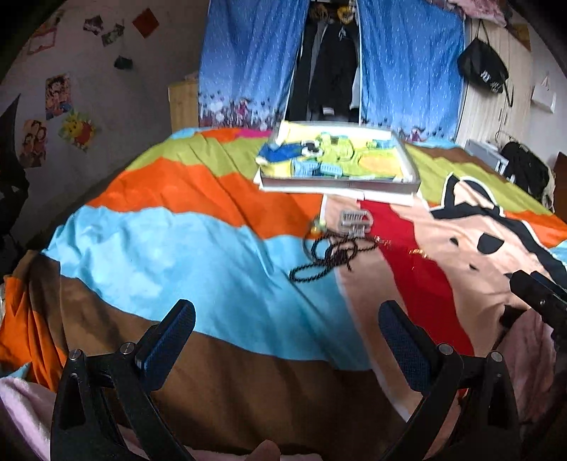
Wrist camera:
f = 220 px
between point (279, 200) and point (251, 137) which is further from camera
Point (251, 137), I'd say.
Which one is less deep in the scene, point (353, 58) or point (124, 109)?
Should be point (353, 58).
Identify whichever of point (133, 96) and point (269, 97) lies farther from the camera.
Probably point (133, 96).
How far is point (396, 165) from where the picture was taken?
It's 47.1 centimetres away.
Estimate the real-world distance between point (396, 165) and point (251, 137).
About 43.2 centimetres, straight-line.
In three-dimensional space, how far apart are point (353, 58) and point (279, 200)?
116.8 centimetres or so.
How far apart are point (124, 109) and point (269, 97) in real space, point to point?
157.7 centimetres or so.
